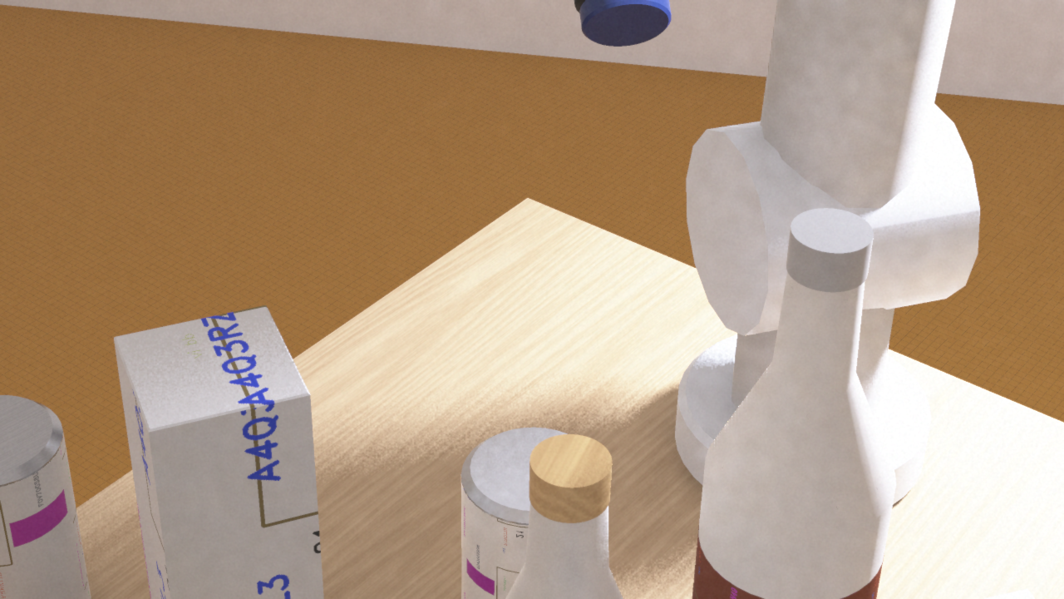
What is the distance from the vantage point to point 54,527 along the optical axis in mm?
856

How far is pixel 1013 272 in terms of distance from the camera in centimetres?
248.3

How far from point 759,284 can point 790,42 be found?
121mm

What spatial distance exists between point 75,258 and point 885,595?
1.734 meters

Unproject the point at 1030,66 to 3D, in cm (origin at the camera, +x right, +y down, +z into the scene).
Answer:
(76.7, -35.9, 283.6)

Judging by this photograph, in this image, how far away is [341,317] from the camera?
237.2cm

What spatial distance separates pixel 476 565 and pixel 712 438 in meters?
0.199

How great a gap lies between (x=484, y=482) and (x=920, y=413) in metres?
0.300

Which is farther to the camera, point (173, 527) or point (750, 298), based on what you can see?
point (750, 298)

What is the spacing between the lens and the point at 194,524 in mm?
766

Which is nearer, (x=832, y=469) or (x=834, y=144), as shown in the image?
(x=832, y=469)

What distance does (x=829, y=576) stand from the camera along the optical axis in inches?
28.31

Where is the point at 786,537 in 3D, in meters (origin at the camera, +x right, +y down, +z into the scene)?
(0.098, 0.091, 0.707)

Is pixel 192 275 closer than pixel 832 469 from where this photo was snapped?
No

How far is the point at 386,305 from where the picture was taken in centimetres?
114.3

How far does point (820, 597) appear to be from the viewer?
2.378 feet

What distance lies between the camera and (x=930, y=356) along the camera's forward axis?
2325 mm
